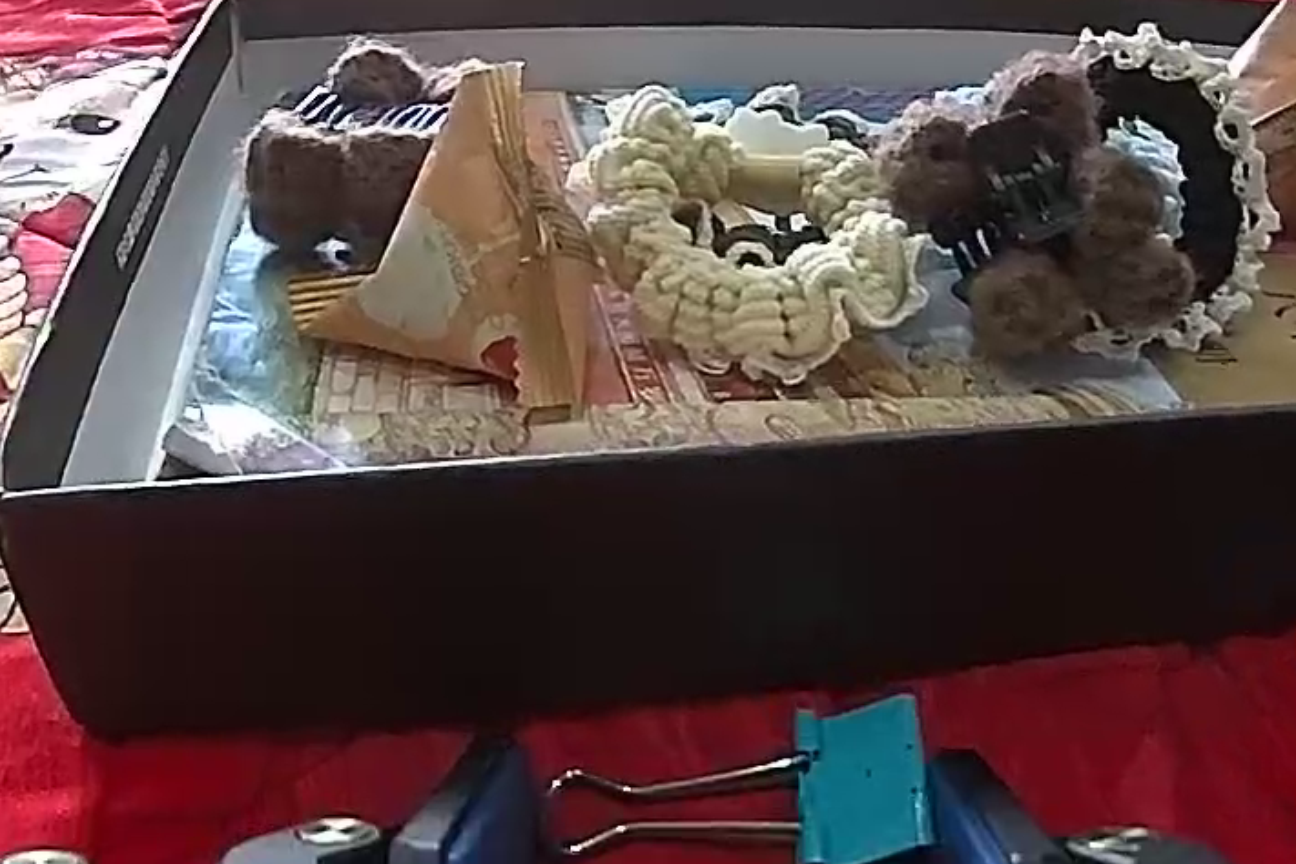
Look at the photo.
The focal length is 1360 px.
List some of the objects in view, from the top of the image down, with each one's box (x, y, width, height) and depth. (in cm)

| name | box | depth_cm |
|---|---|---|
| brown snack packet | [295, 64, 301, 350] | 22.1 |
| cream scrunchie | [574, 87, 352, 296] | 23.3 |

